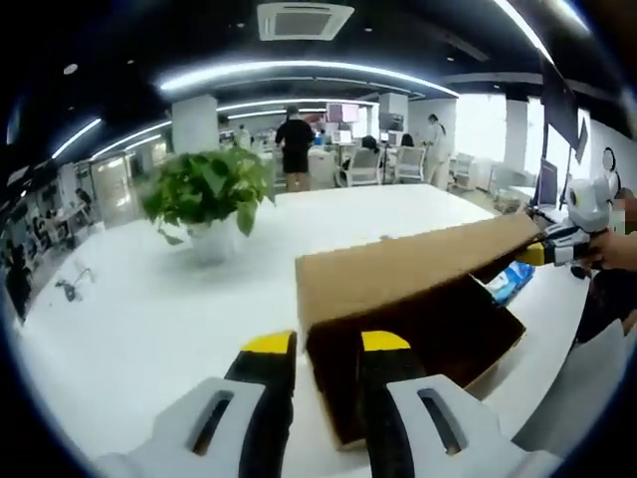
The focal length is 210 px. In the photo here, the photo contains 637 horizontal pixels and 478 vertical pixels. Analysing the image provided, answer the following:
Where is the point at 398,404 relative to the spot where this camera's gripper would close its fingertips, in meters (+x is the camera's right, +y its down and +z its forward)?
(0.024, 0.000, -0.079)

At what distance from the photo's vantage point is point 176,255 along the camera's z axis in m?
0.539

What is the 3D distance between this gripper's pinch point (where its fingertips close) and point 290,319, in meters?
0.256

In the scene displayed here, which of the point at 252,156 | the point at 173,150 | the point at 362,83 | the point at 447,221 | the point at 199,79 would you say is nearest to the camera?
the point at 252,156

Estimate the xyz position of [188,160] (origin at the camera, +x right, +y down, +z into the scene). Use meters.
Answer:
(-0.298, -0.165, 0.361)

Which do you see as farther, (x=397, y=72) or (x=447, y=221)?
(x=397, y=72)

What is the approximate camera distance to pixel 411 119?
18.245 ft

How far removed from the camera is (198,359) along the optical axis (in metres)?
0.256

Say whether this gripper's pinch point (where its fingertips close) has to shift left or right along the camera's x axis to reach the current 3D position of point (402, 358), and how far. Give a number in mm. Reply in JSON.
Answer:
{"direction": "right", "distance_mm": 34}

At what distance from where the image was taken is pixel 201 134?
4.138 metres

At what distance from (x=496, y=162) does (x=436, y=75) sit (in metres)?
2.555

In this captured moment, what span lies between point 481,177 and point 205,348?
5.608m

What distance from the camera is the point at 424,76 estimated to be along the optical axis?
351.7 centimetres

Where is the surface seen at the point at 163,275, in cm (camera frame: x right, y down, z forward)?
(-45.0, 10.5, 44.7)

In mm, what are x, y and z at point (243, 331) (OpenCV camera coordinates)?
(-146, 164, 323)

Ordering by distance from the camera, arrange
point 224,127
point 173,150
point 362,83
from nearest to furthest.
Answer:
point 173,150 < point 362,83 < point 224,127

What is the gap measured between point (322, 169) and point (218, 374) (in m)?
3.040

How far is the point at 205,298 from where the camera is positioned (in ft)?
1.279

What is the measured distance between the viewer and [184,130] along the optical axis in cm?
386.9

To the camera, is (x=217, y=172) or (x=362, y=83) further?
(x=362, y=83)

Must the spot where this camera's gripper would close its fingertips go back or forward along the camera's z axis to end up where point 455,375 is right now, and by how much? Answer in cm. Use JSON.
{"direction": "forward", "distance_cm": 9.7}

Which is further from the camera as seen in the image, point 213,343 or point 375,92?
point 375,92

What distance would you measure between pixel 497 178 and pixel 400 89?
11.722 feet

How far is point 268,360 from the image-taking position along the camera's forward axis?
0.078 metres

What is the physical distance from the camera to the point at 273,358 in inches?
3.18

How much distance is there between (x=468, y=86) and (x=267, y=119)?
564.1 cm

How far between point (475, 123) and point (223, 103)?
6.923m
